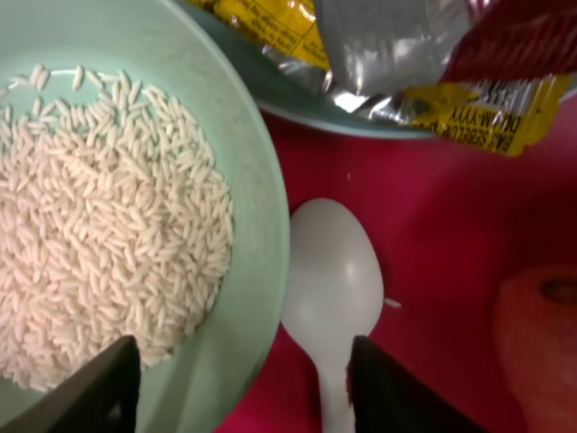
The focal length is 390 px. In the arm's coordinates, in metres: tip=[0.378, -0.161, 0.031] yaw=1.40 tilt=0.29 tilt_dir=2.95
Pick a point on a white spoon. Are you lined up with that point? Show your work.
White spoon: pixel (334, 298)
Going straight down, the gripper lands at: (243, 356)
Offset right in the picture ≈ 0.028 m
Offset up in the picture ≈ 0.005 m
Picture right, in the arm's axes = (cos(yaw), sin(yaw)) = (cos(1.40), sin(1.40)) = (0.170, 0.985)
Picture up, in the arm's axes = (-sin(yaw), cos(yaw)) = (-0.985, 0.170)
Move = offset right × picture right + offset up × picture up = 0.028 × (0.170, 0.985) + 0.005 × (-0.985, 0.170) = (0.000, 0.028) m
New position = tip + move = (0.378, -0.161) + (0.000, 0.028) = (0.378, -0.133) m
Length of the move = √(0.000² + 0.028²) = 0.028 m
Lined up (within 0.02 m)? 0.028 ≥ 0.02, so no
